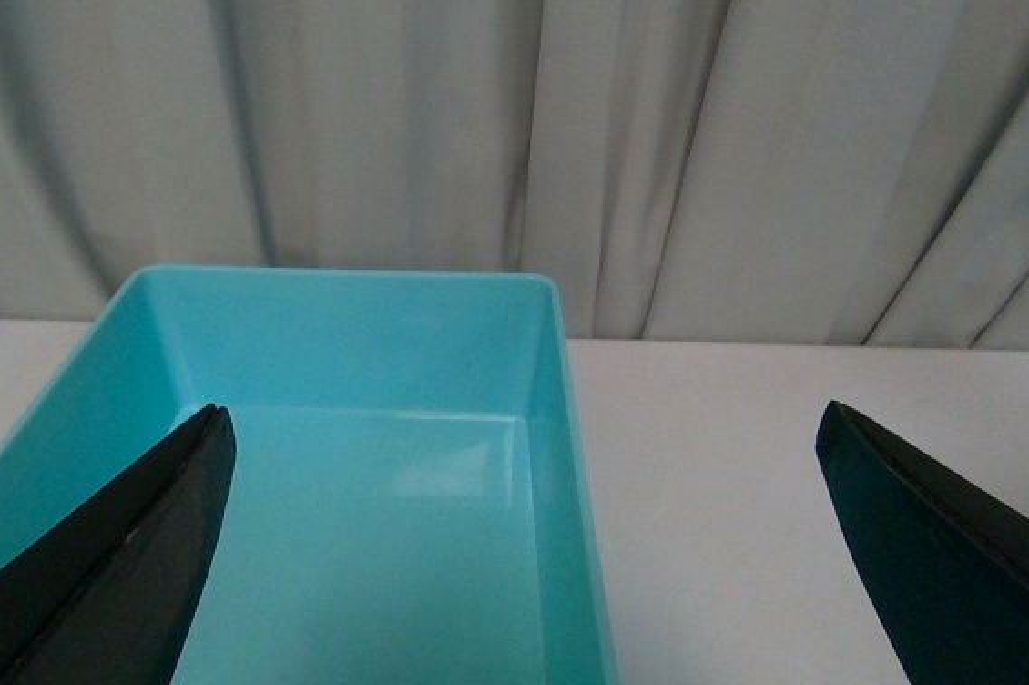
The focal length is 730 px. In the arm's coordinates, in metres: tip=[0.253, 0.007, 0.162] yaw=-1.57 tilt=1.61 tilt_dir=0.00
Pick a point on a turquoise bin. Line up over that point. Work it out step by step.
Turquoise bin: pixel (407, 540)
Going straight down, the gripper lands: below the image
Offset right in the image ≈ -0.024 m
Offset up in the image ≈ 0.190 m
Image right, in the arm's axes = (cos(yaw), sin(yaw)) = (cos(-1.57), sin(-1.57)) = (0.001, -1.000)
Image up, in the arm's axes = (-sin(yaw), cos(yaw)) = (1.000, 0.001)
Move = offset right × image right + offset up × image up = -0.024 × (0.001, -1.000) + 0.190 × (1.000, 0.001) = (0.190, 0.024) m
New position = tip + move = (0.253, 0.007) + (0.190, 0.024) = (0.443, 0.031) m
Length of the move = √(0.190² + 0.024²) = 0.192 m
Lined up before the move (within 0.02 m)? 0.192 ≥ 0.02, so no
